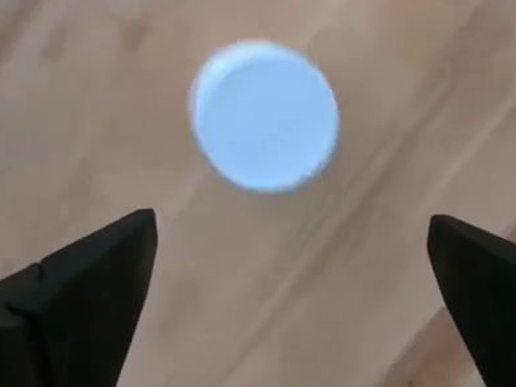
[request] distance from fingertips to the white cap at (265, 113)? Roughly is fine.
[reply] 3 centimeters
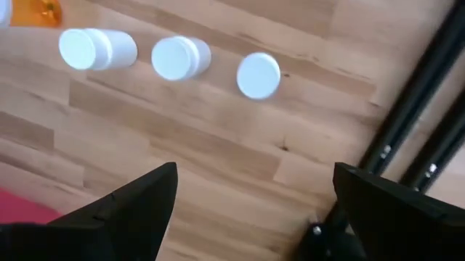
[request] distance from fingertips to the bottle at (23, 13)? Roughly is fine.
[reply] 28 centimeters
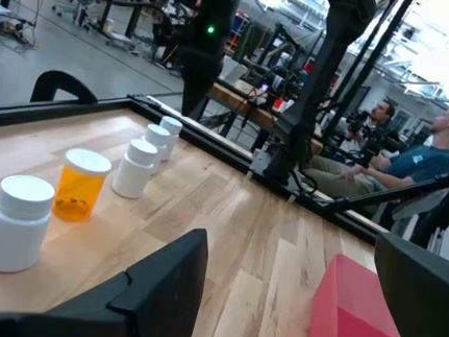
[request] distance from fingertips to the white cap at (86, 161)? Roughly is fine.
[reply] 31 centimeters
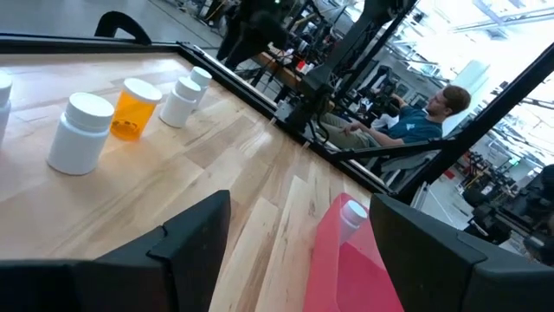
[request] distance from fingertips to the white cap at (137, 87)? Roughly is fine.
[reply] 30 centimeters
